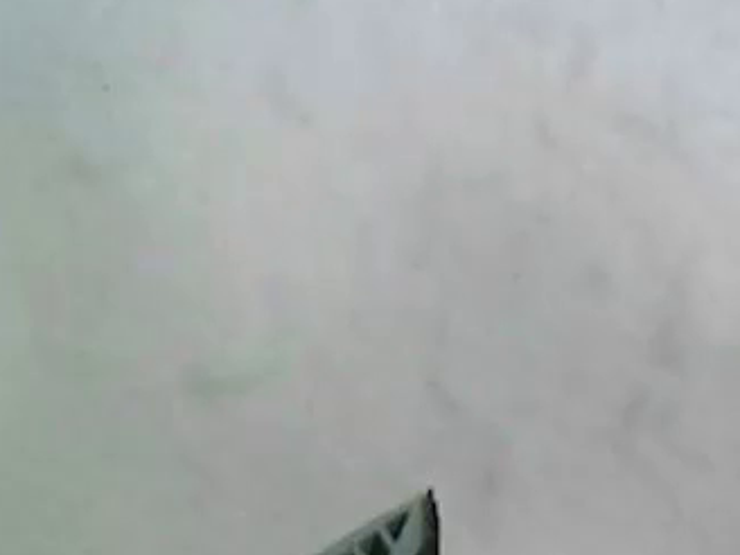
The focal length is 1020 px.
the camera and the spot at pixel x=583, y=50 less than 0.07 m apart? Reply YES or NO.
NO
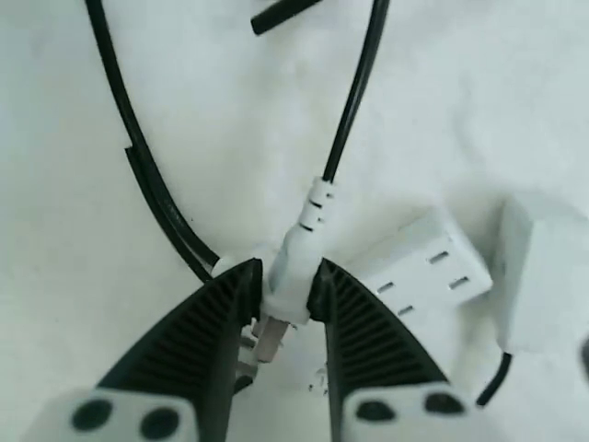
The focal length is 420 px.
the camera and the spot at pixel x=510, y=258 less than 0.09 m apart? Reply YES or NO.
NO
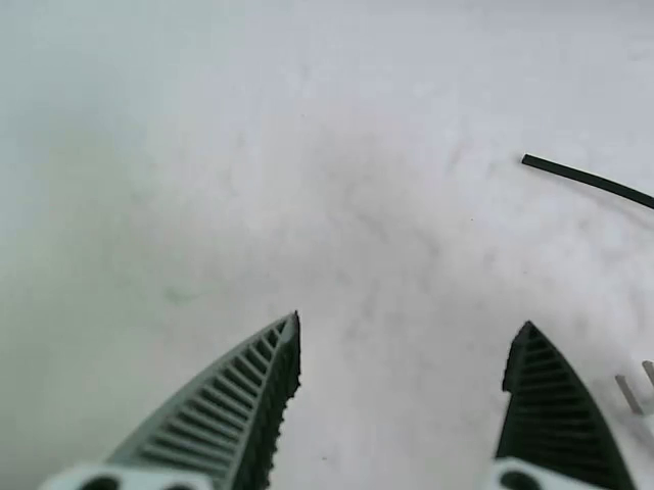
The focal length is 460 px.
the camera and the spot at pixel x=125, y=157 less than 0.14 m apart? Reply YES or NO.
NO
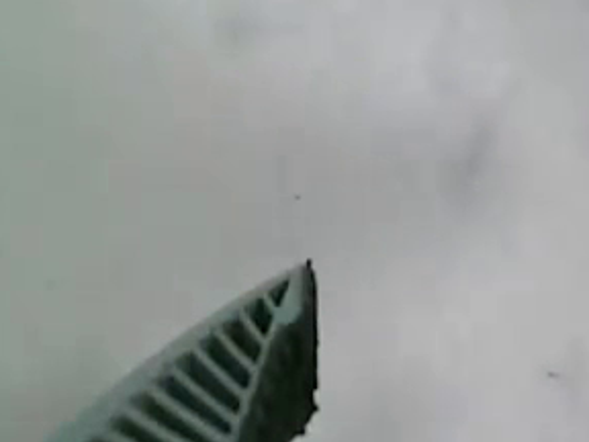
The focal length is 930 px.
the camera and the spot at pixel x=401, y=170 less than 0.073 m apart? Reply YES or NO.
NO
